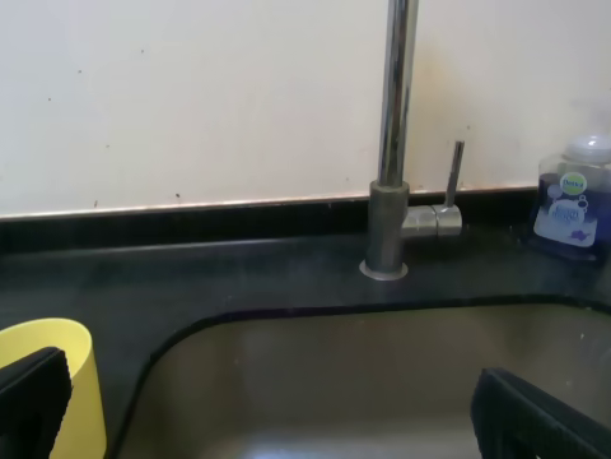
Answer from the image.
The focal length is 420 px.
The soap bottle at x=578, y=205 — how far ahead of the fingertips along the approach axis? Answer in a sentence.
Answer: Along where the gripper points, the separation between its tips and the soap bottle at x=578, y=205 is 12.4 inches.
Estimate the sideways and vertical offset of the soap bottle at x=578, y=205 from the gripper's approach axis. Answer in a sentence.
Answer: In gripper coordinates, pointing the fingers straight at the soap bottle at x=578, y=205 calls for a shift of 11.9 inches right and 3.8 inches down.
